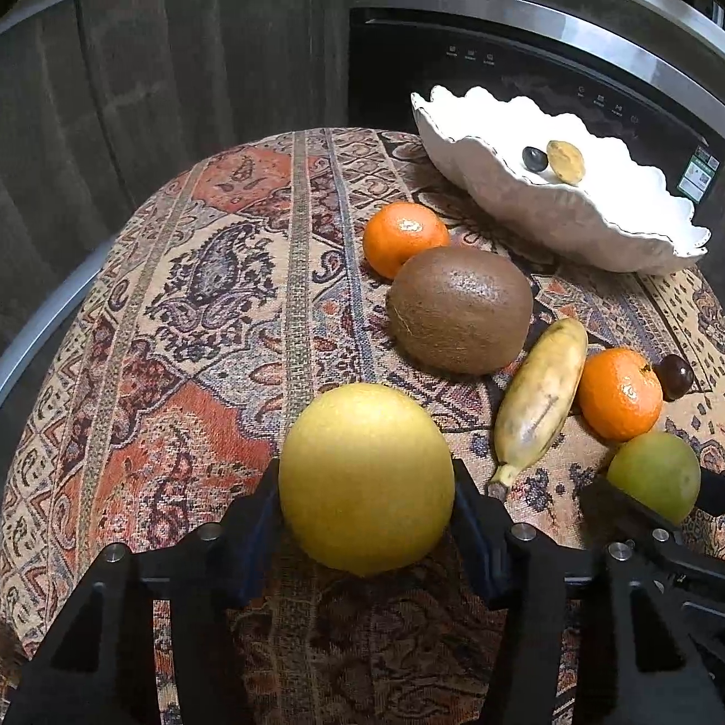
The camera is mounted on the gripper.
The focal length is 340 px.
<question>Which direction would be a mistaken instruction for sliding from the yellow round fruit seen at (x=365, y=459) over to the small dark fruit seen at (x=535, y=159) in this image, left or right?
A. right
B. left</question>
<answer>B</answer>
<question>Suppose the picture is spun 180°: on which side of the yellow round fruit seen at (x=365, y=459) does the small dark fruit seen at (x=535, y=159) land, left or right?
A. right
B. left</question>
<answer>B</answer>
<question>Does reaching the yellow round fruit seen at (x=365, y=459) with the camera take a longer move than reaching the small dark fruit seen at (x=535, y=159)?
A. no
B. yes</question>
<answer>A</answer>
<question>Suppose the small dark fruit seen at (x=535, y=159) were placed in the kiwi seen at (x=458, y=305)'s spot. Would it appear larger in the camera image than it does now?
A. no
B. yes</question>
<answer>B</answer>
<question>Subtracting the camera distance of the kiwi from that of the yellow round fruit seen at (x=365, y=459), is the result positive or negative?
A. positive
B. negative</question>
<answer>B</answer>
